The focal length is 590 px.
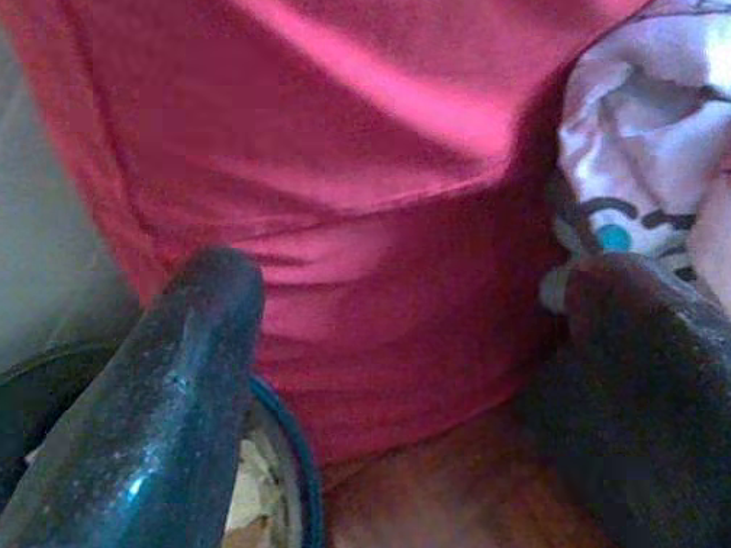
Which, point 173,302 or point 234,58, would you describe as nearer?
point 173,302

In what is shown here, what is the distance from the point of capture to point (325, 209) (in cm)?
30.7

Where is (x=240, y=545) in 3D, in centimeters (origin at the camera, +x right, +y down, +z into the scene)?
(-10.8, 23.3, 50.8)

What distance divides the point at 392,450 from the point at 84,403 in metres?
0.660

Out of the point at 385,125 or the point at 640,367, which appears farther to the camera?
the point at 385,125

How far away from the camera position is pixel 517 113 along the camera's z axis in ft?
1.072

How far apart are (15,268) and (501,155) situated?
37.2 cm

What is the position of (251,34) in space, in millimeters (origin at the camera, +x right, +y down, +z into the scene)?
(-35, -73, 174)

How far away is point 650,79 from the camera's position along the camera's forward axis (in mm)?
352

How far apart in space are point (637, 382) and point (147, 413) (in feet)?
0.207

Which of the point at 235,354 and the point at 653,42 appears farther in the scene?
the point at 653,42

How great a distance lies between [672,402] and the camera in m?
0.072

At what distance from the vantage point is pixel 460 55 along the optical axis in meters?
0.231

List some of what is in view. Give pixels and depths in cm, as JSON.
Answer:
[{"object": "dark round bin", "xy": [300, 480], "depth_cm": 46.0}]

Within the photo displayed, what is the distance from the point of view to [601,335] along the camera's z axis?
0.093 m

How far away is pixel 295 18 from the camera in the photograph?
0.173 meters

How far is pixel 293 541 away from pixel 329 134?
1.058ft

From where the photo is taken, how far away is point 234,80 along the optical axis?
195mm
